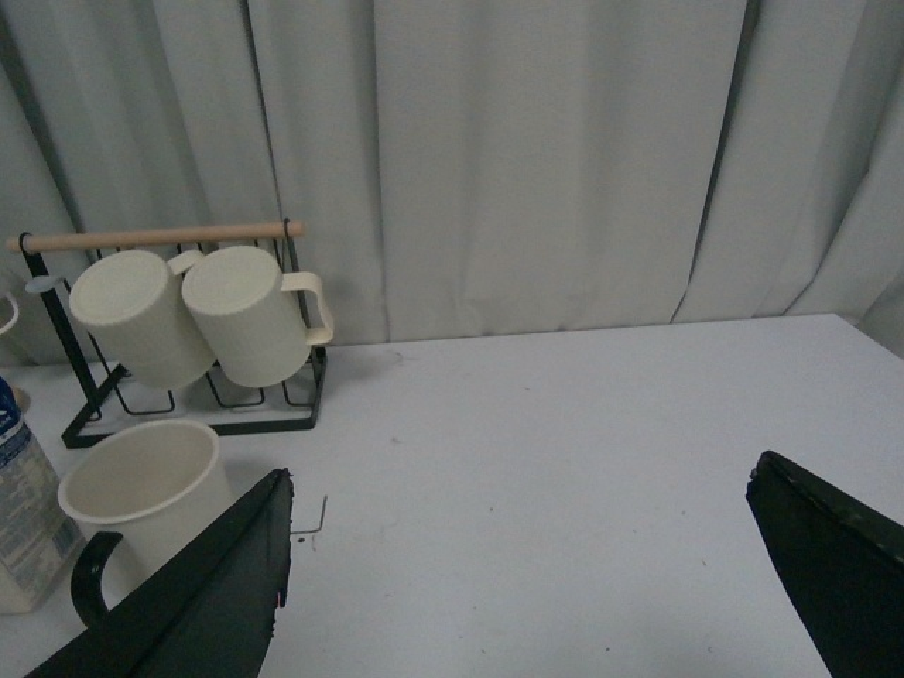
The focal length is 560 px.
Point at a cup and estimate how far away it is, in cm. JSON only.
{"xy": [236, 293], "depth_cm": 42.3}
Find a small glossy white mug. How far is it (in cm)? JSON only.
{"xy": [151, 483], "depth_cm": 40.4}
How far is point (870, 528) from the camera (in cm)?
7.6
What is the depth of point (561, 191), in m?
0.549
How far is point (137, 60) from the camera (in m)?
0.451
